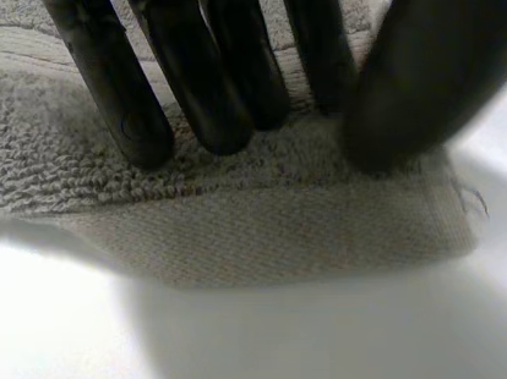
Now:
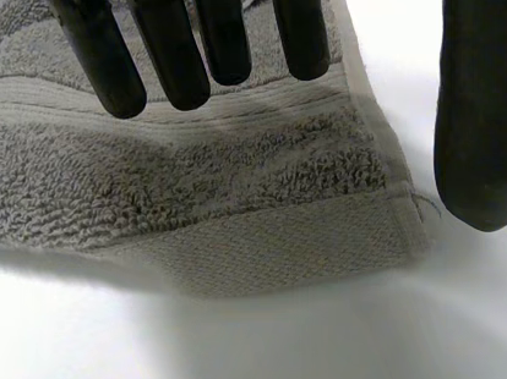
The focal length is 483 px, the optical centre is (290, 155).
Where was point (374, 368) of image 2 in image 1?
out of view
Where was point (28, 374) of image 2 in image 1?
out of view
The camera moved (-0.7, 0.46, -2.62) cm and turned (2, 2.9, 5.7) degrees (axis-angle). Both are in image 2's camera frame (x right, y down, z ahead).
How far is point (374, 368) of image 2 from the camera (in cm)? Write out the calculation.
In image 1: out of view, so can't triangulate
Depth ≈ 13.2 cm
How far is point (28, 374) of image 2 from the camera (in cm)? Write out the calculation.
In image 1: out of view, so can't triangulate
Depth ≈ 15.4 cm
